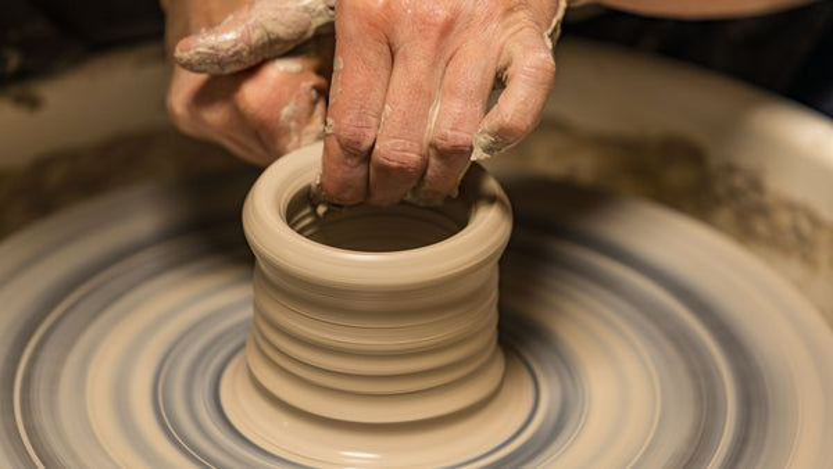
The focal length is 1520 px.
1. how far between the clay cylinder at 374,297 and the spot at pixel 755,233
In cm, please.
31
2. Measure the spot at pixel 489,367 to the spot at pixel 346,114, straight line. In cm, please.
12
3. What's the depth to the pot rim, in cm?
57
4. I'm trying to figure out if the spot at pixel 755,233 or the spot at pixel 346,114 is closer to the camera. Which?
spot at pixel 346,114
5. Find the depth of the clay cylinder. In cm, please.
58
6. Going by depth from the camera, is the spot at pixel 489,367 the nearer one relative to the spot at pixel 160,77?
Yep.
